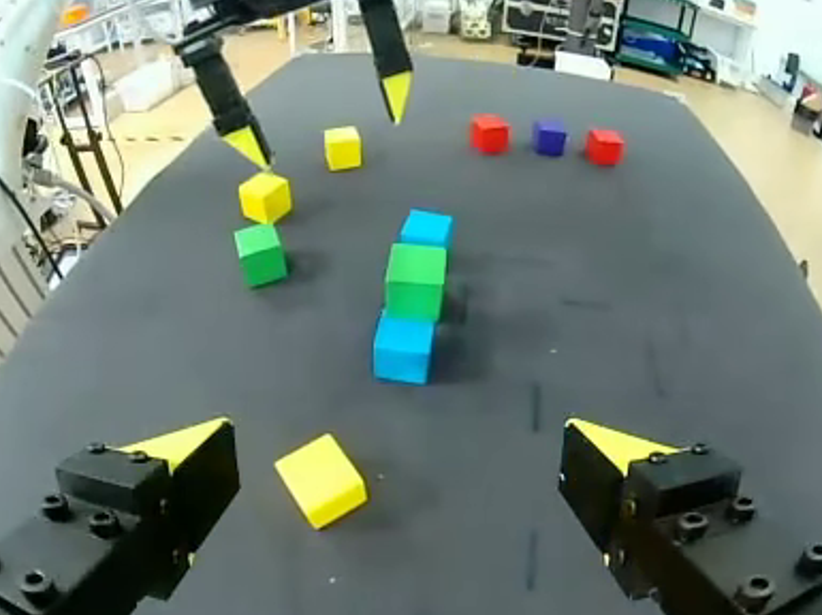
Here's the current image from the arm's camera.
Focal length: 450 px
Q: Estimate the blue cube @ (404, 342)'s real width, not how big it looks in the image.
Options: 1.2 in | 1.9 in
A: 1.2 in
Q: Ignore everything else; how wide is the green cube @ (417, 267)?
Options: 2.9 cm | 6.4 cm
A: 2.9 cm
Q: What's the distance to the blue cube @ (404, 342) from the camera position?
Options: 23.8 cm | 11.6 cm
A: 23.8 cm
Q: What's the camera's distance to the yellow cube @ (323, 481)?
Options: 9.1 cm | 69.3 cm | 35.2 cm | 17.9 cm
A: 17.9 cm
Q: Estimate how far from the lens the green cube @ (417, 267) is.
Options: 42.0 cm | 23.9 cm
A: 23.9 cm
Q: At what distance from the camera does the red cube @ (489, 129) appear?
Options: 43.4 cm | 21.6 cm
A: 43.4 cm
